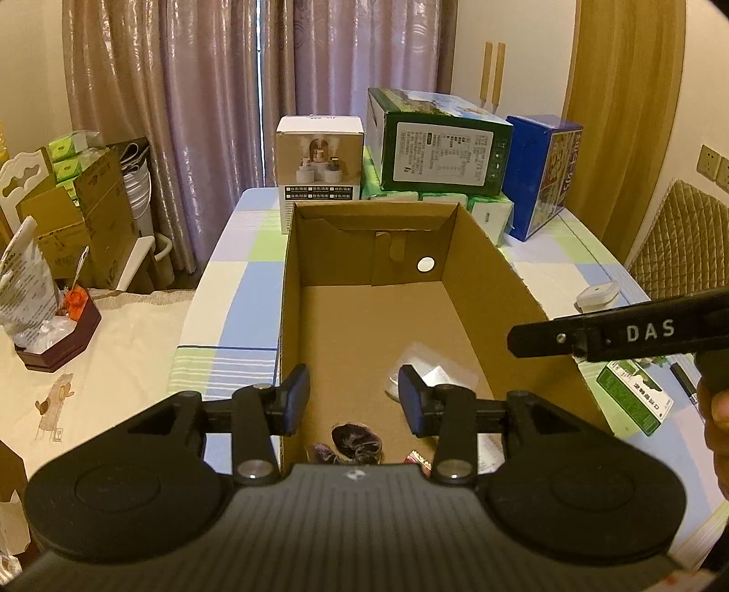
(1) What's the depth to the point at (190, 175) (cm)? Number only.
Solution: 140.1
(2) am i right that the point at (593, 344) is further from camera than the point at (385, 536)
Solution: Yes.
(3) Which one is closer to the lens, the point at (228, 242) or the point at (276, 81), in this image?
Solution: point at (228, 242)
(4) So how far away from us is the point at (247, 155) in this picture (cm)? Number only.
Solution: 142.3
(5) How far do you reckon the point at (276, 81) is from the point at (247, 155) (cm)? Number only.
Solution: 37.5
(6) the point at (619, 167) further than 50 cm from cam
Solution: Yes.
